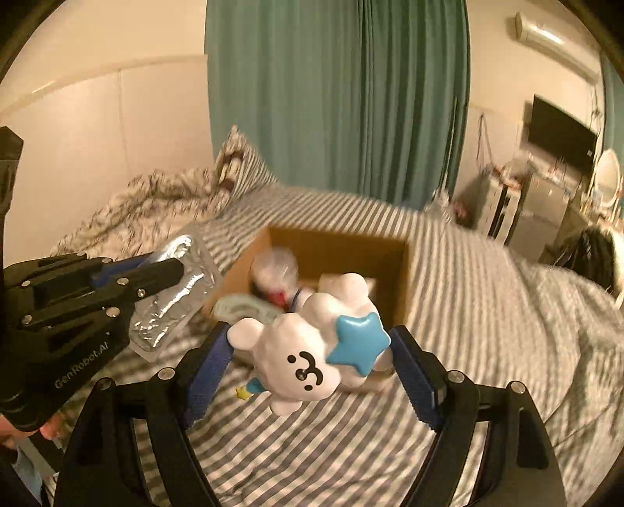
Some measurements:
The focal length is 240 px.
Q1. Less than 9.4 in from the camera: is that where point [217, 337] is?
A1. Yes

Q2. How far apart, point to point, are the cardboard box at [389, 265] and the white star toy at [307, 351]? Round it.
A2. About 11 in

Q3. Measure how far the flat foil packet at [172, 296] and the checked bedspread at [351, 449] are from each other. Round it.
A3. About 9 in

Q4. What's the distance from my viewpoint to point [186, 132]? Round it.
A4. About 25 in

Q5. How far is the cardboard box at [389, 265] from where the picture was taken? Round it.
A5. About 14 in

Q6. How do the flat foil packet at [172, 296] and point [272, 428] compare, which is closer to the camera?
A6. The flat foil packet at [172, 296]

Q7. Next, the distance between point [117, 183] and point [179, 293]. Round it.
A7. About 24 in

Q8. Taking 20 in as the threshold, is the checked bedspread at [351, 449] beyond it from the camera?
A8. No

